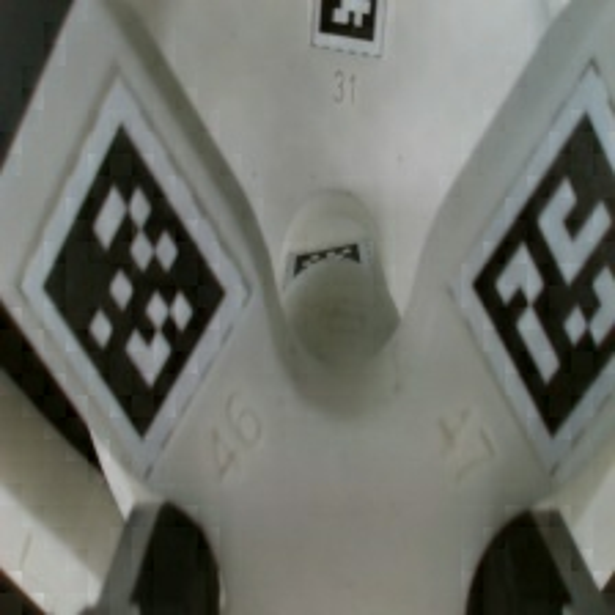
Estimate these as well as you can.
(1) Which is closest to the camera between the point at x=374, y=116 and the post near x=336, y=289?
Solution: the post near x=336, y=289
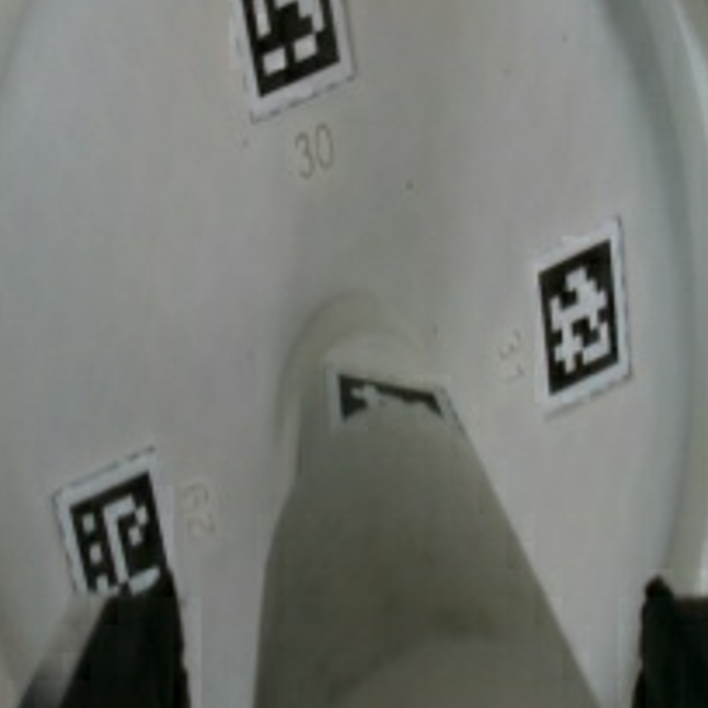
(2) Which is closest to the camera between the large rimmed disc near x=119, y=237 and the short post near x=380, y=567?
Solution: the short post
